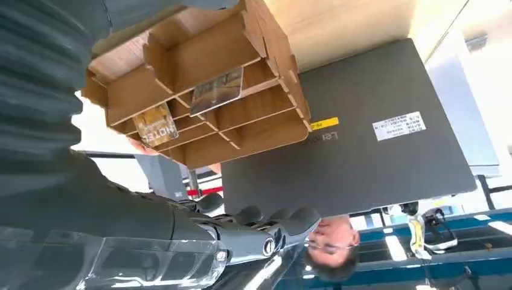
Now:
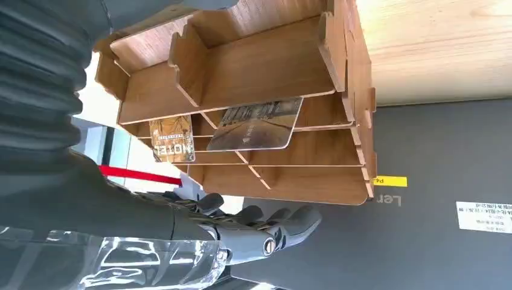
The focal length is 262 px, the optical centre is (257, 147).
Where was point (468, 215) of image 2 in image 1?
[381, 130]
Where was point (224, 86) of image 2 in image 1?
[188, 74]
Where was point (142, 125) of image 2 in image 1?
[127, 123]
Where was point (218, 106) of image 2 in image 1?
[187, 88]
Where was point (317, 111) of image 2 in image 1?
[256, 77]
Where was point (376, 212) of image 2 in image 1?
[322, 148]
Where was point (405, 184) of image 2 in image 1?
[337, 122]
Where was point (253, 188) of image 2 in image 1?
[226, 152]
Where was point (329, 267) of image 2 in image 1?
[299, 198]
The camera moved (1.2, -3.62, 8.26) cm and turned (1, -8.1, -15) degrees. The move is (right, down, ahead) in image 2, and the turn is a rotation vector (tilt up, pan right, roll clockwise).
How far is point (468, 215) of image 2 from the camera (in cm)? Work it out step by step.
Match in image 1: (381, 130)
Lens distortion: small
Corrected for the turn = (381, 130) rotated by (-1, 8.1, 15) degrees = (429, 174)
Disparity in y = 174 - 215 = -41 px
Pixels from centre = 174 - 147 = 27 px
Depth = (focal length * move down - pixels from centre * move ahead) / disparity = (262 * (-3.62) - 27 * 8.26) / (-41) = (-948.44 - 223.02) / (-41) = -1171.46 / (-41) = 28.6 cm
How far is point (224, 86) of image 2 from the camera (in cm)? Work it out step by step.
Match in image 1: (188, 74)
Lens distortion: small
Corrected for the turn = (188, 74) rotated by (-1, 8.1, 15) degrees = (246, 70)
Disparity in x = 246 - 224 = 22 px
Pixels from centre = 246 - 257 = -11 px
Depth = (focal length * move right - pixels from centre * move ahead) / disparity = (262 * 1.2 - (-11) * 8.26) / 22 = (314.4 - (-90.86)) / 22 = 405.26 / 22 = 18.4 cm
